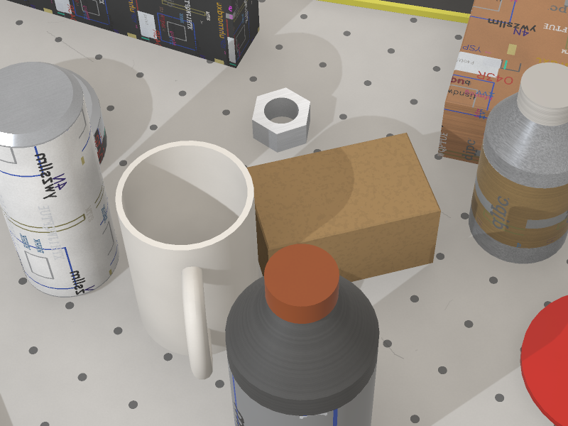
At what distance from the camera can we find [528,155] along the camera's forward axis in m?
0.567

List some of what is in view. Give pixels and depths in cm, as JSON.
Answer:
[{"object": "bottle", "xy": [525, 170], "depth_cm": 57.0}, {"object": "box", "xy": [349, 206], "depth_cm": 59.5}]

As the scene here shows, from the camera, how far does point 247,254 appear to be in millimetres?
556

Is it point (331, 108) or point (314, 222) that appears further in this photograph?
point (331, 108)

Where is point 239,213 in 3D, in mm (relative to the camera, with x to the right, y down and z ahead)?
(-23, 0, 585)

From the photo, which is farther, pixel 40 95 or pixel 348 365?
pixel 40 95

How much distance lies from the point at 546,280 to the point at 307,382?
0.675 feet

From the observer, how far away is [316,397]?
473 millimetres

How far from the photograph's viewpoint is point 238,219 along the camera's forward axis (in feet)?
1.748

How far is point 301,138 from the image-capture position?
67.9 cm

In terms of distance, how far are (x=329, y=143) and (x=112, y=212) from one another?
0.135 meters

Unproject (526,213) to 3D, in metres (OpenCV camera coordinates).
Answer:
(0.125, 0.000, 0.595)

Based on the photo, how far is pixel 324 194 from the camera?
600 millimetres

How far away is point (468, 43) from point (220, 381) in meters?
0.243

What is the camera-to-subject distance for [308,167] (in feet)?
2.005

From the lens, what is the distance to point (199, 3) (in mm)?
690

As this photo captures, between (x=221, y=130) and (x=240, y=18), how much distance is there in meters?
0.070
